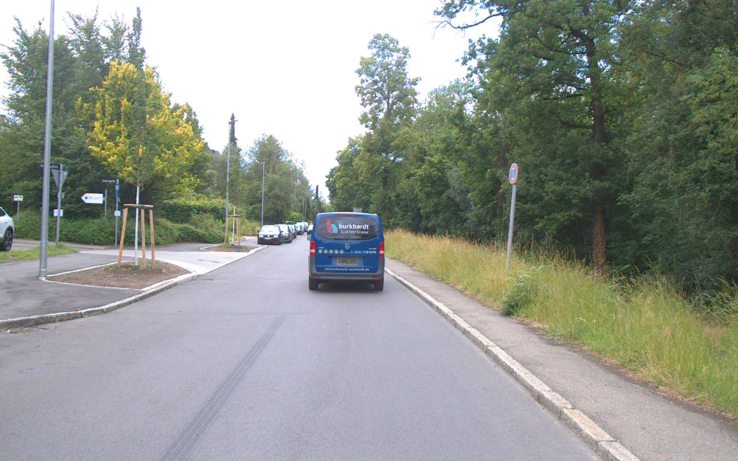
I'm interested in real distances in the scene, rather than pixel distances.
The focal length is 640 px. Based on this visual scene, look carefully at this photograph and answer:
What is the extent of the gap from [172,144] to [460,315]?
2712cm

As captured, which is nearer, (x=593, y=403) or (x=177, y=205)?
(x=593, y=403)

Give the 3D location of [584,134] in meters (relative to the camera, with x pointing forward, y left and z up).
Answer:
(29.20, -9.84, 4.17)

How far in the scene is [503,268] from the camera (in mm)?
14851

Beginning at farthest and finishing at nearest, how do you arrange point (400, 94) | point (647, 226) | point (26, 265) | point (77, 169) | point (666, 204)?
point (400, 94) > point (77, 169) > point (647, 226) > point (666, 204) > point (26, 265)

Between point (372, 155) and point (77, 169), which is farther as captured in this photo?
point (372, 155)

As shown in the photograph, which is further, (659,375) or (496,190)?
(496,190)

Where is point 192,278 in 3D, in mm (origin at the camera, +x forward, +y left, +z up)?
(20626, 5630, -1464)

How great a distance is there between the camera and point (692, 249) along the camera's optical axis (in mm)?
21802

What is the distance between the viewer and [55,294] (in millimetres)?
15291

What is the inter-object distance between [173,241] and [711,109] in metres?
30.5

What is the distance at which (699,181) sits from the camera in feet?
59.0

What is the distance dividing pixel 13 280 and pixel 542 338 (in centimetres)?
1369

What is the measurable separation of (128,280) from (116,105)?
19.5 meters

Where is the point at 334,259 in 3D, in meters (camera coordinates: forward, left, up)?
(14.76, 0.80, -0.63)

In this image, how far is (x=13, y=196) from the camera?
118 ft

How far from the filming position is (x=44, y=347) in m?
9.90

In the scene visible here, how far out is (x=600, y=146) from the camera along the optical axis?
26327 mm

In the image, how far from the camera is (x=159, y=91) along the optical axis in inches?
1370

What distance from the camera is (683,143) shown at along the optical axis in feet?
60.7

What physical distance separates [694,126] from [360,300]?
10795 mm

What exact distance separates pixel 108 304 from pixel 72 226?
2093cm

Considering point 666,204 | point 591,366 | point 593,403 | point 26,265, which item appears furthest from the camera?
point 666,204
